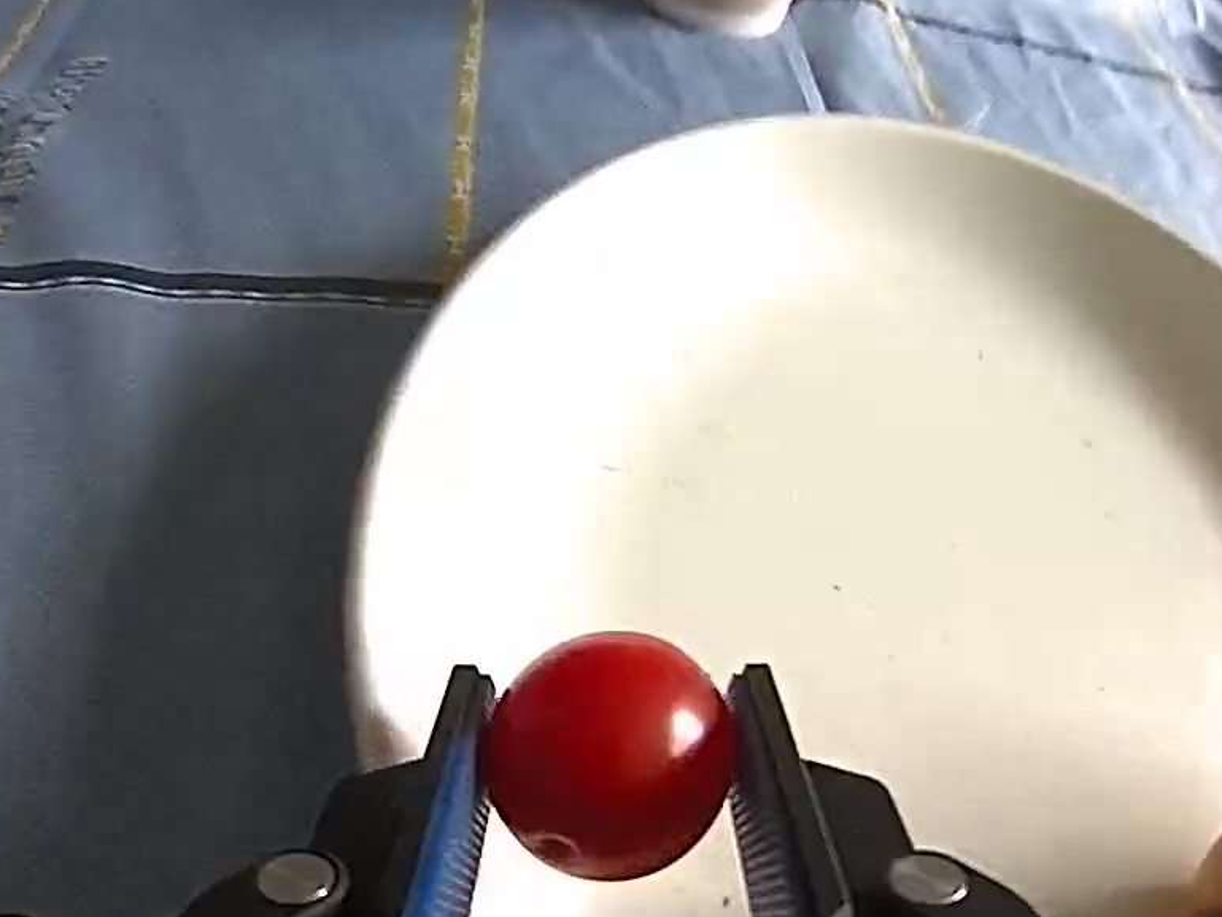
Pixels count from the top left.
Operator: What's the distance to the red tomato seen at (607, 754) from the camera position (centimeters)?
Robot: 10.4 centimeters, roughly.
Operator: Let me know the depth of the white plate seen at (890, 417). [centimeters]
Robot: That's 21.6 centimeters.
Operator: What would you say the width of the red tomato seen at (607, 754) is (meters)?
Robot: I'd estimate 0.029 meters.
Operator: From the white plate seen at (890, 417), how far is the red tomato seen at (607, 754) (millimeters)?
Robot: I get 136 millimeters.
